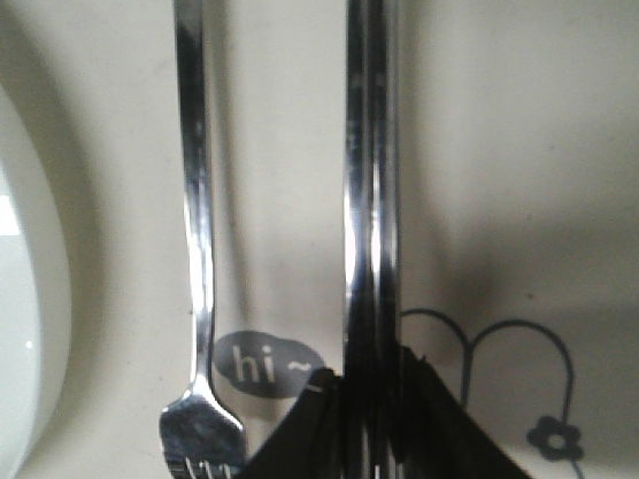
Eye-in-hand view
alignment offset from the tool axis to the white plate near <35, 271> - Left 0.083 m, up 0.019 m
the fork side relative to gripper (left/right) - Left
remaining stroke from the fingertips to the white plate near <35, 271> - 0.030 m
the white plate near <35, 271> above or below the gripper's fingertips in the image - Above
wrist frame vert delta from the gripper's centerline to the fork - Down 0.020 m
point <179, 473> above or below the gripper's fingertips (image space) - Below
